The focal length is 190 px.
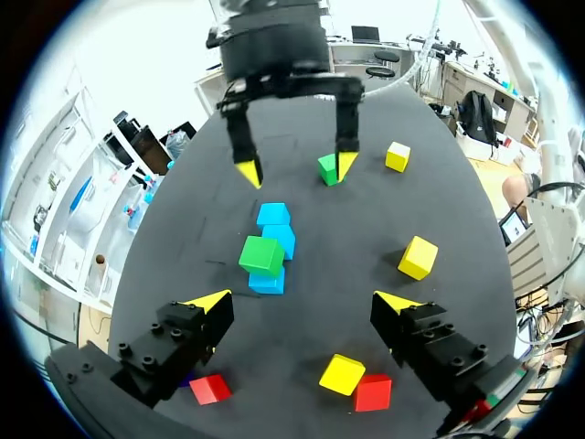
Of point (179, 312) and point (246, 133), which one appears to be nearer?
point (179, 312)

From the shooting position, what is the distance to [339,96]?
0.458 feet

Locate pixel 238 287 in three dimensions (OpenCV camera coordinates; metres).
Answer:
(-0.076, 0.077, 0.213)

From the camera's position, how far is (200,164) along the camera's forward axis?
0.378 metres

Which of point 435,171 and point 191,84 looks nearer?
point 435,171

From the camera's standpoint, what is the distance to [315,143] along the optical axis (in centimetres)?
32.9

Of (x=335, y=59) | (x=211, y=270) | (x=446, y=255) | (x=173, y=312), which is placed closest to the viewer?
(x=173, y=312)

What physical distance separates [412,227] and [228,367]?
0.276m

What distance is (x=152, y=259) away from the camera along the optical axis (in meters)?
0.263

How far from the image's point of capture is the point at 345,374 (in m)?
0.121

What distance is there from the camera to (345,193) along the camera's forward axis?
25.6 centimetres

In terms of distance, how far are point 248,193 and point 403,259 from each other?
23.7cm

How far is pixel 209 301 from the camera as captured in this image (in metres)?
0.085

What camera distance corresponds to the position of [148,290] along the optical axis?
0.230 m

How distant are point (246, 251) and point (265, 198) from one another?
125mm

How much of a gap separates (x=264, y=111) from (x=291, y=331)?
1.690 feet

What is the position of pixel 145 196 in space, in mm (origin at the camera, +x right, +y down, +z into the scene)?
(-928, -163, 864)

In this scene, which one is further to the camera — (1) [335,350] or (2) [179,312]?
(1) [335,350]

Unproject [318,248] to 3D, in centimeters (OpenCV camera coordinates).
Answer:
(2.0, 2.9, 22.1)

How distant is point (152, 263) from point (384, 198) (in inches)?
15.20

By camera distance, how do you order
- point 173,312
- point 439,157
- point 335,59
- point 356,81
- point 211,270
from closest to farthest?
point 173,312 < point 356,81 < point 211,270 < point 439,157 < point 335,59

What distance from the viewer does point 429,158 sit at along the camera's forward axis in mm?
264

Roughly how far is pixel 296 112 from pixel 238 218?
31.4cm
